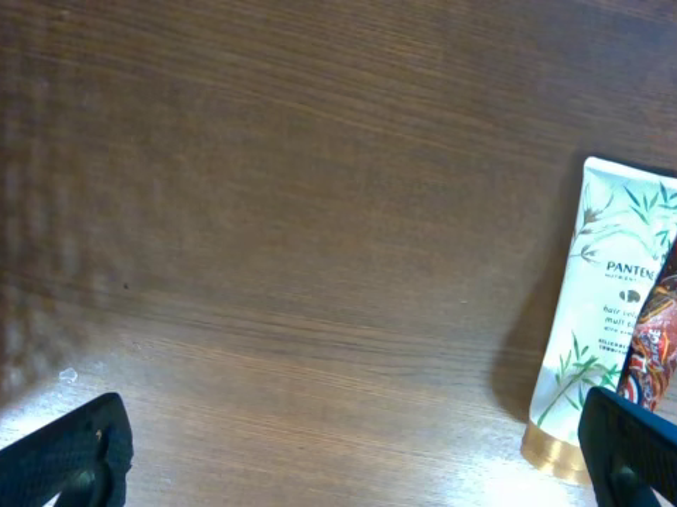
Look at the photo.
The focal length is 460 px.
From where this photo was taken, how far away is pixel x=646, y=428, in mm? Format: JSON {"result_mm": 74}
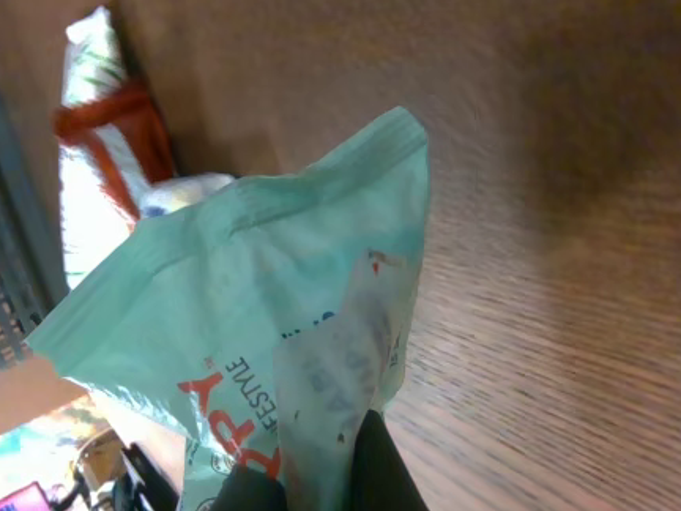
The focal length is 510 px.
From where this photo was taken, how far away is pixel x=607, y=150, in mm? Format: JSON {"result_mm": 96}
